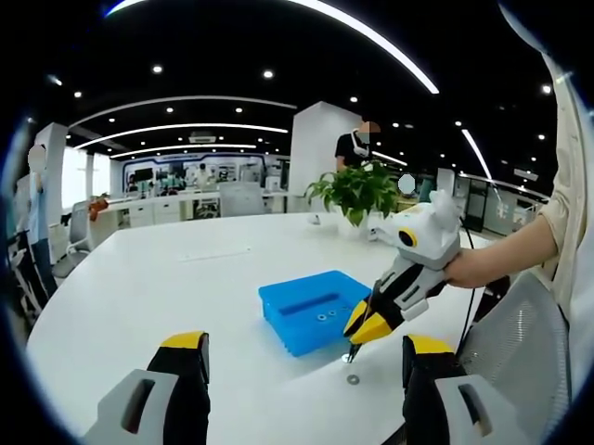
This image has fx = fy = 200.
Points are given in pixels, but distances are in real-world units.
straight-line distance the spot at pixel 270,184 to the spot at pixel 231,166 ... 2.0 m
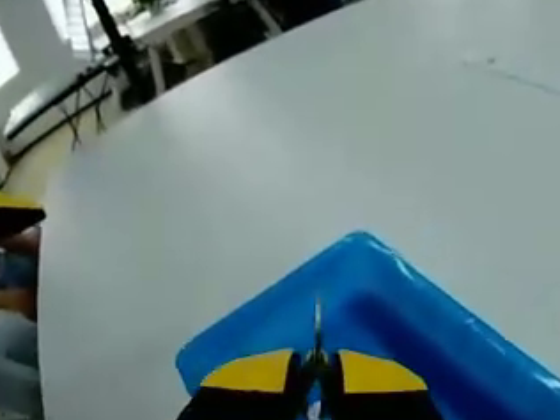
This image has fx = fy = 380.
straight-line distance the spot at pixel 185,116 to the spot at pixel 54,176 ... 0.3 m
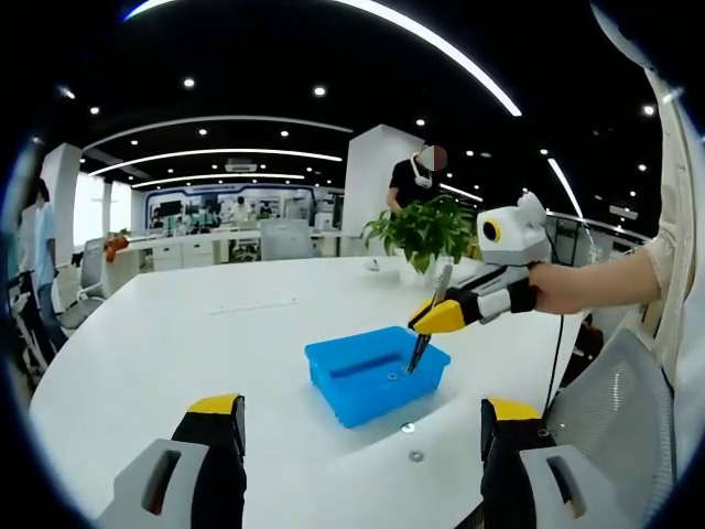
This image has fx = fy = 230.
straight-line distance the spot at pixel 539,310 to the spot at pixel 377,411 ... 0.2 m
